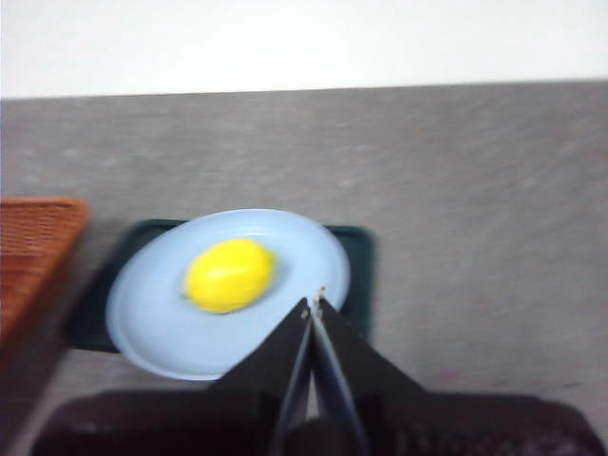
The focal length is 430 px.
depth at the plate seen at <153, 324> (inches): 14
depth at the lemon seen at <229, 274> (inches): 14
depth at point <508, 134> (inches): 23
